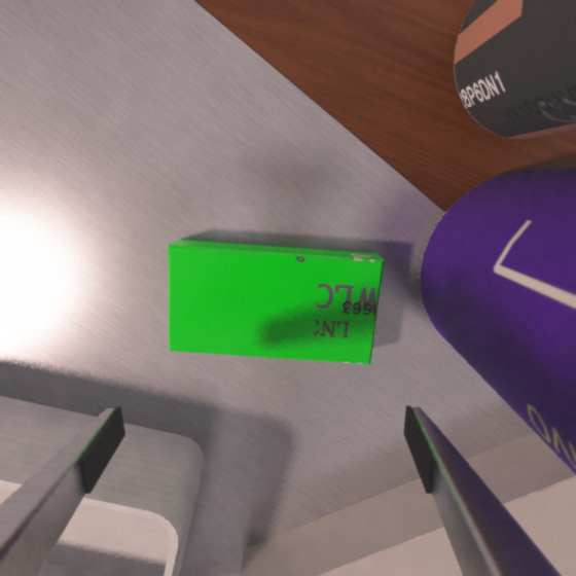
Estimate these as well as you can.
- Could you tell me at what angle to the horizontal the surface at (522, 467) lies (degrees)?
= 90
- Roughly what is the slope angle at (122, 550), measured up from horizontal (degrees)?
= 0
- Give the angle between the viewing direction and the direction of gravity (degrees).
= 15
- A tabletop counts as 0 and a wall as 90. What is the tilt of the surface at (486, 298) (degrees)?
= 90
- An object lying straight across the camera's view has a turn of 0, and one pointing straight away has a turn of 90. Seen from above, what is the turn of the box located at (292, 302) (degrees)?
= 4
